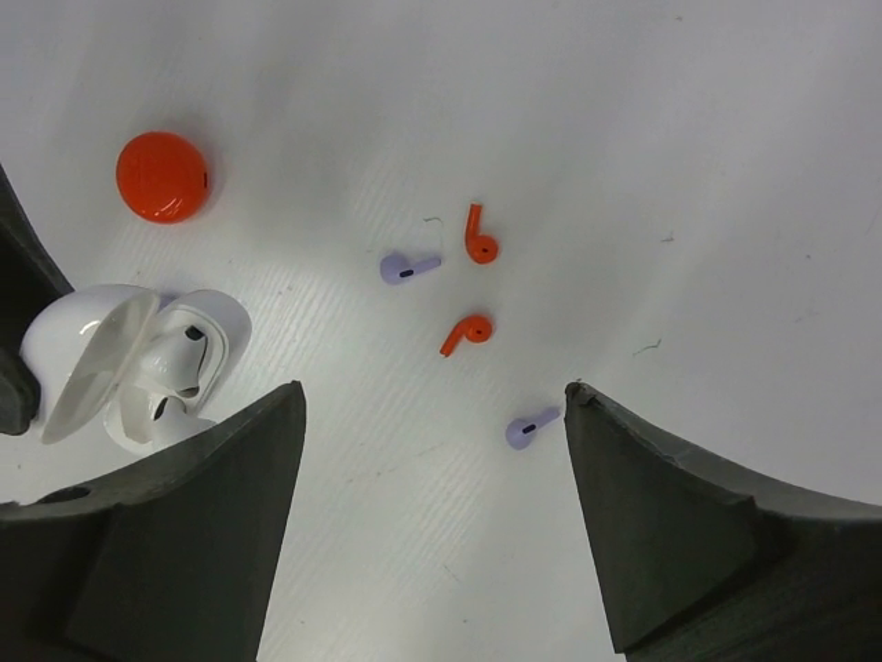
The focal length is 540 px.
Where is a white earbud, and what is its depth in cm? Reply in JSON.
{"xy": [172, 362], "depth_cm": 12.3}
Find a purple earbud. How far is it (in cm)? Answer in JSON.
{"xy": [521, 428], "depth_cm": 29.5}
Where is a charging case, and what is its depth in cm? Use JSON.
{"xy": [87, 345], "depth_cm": 11.5}
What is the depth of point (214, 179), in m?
0.30
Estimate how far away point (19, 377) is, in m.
0.12
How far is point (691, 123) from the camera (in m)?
0.27
